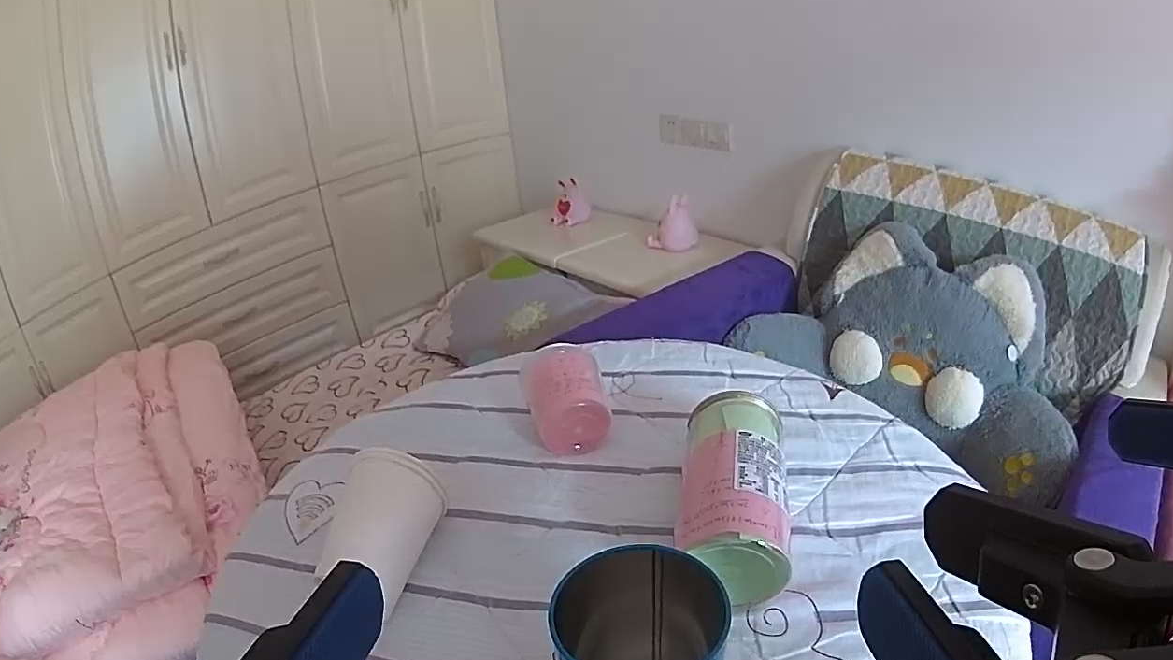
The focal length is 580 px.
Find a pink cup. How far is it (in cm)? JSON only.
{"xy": [559, 377], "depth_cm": 43.0}
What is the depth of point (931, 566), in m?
0.311
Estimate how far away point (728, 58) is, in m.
1.231
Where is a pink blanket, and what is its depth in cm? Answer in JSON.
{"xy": [133, 482], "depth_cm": 69.4}
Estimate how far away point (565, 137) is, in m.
1.832
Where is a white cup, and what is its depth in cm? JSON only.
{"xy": [393, 503], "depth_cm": 32.9}
